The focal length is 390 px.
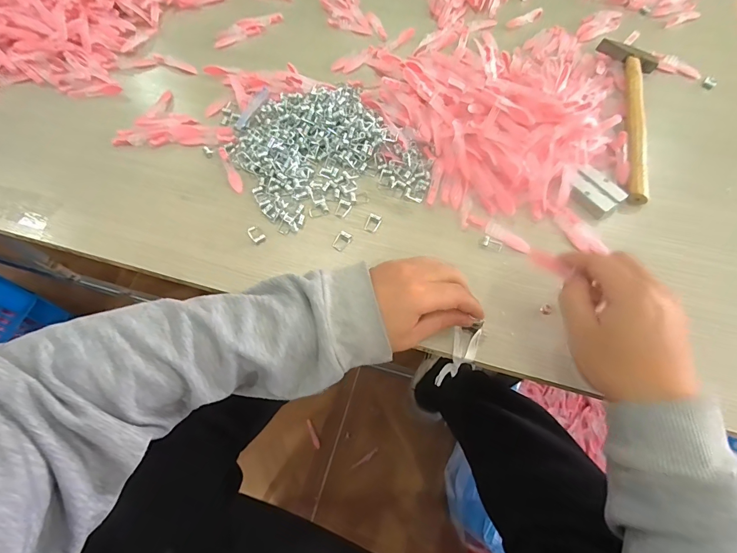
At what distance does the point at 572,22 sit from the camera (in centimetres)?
66.2

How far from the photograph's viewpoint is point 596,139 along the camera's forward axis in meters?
0.47

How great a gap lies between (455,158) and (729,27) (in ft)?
1.92

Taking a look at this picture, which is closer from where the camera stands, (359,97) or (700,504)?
(700,504)

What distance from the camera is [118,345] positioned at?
0.29 meters

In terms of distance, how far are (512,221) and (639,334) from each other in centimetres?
21.3

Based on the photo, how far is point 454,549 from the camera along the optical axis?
2.968 feet

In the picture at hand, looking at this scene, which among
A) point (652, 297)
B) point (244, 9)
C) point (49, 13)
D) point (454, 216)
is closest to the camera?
point (652, 297)

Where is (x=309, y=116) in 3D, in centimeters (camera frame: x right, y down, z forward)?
(-8.0, -21.4, 51.6)

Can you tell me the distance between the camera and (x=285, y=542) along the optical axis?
1.794 feet

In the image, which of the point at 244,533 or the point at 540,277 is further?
the point at 244,533

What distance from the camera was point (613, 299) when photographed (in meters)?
0.30

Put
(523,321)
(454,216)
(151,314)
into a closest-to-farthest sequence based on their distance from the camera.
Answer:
(151,314) → (523,321) → (454,216)

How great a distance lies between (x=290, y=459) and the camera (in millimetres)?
1034

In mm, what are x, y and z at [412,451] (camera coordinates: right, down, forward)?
(118, 467, 1031)

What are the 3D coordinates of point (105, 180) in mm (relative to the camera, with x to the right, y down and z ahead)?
(-362, -131, 530)

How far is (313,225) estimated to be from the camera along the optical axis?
463mm

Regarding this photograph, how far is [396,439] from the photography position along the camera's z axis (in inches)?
41.36

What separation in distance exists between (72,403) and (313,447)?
34.41 inches

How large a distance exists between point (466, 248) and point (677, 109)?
0.43 metres

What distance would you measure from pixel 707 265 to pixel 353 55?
22.72 inches

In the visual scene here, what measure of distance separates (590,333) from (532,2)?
0.67 meters
